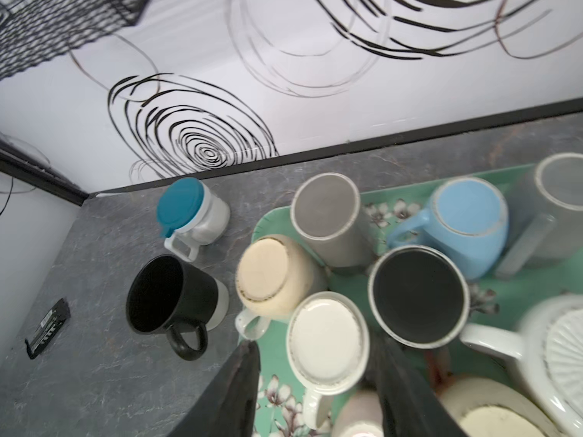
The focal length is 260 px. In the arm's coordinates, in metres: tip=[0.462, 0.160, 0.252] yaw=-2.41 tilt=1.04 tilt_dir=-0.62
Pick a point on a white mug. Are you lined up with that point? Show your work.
White mug: pixel (327, 347)
Where the gripper would land if lowered straight down: (390, 362)
Offset right in the picture: about -0.044 m
Offset up in the picture: about 0.010 m
Picture right, in the arm's axes = (cos(yaw), sin(yaw)) = (cos(-2.41), sin(-2.41)) = (-0.744, -0.668)
Picture up, in the arm's axes = (-sin(yaw), cos(yaw)) = (0.668, -0.744)
Move = offset right * picture right + offset up * picture up = -0.044 * (-0.744, -0.668) + 0.010 * (0.668, -0.744) = (0.039, 0.022) m
Target = tip + move = (0.462, 0.160) + (0.039, 0.022) = (0.501, 0.182) m
Distance to move = sqrt(0.039^2 + 0.022^2) = 0.045 m
Lined up (within 0.02 m)? 0.045 >= 0.02, so no
